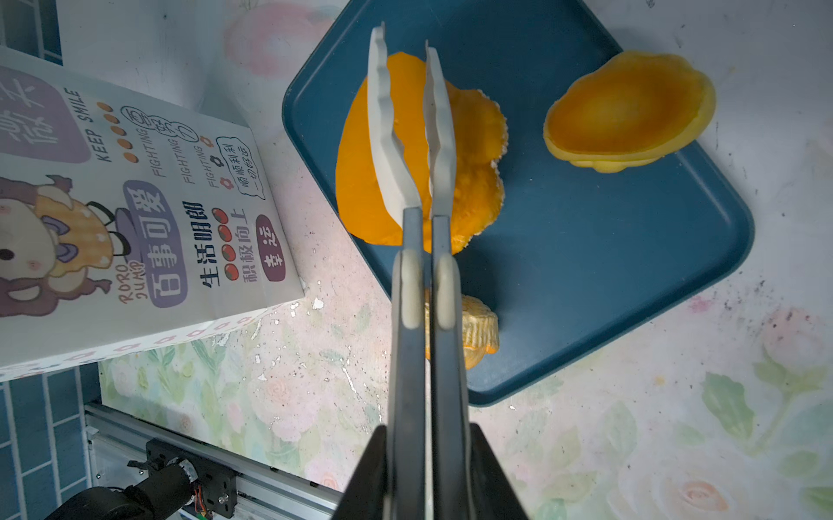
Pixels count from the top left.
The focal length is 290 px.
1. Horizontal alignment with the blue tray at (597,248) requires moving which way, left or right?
Right, I think.
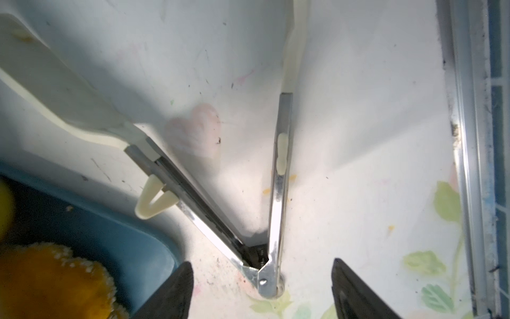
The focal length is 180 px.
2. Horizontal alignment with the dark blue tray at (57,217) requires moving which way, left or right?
Left, I think.
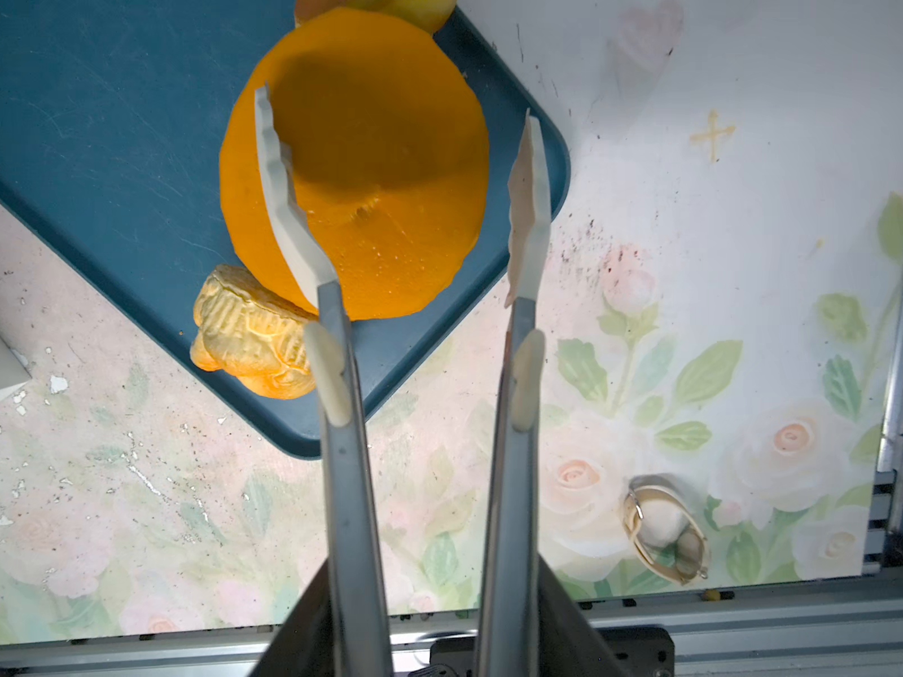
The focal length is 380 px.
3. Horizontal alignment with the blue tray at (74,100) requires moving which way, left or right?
Left, I think.
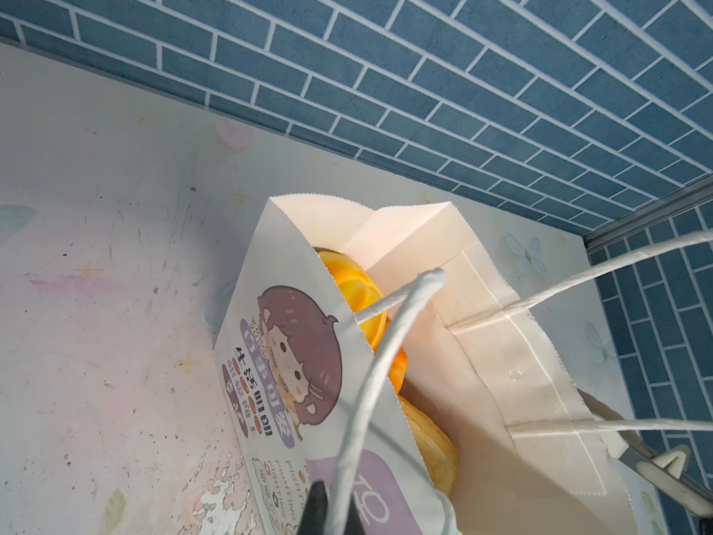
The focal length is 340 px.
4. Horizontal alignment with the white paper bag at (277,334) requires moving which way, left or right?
Left, I think.
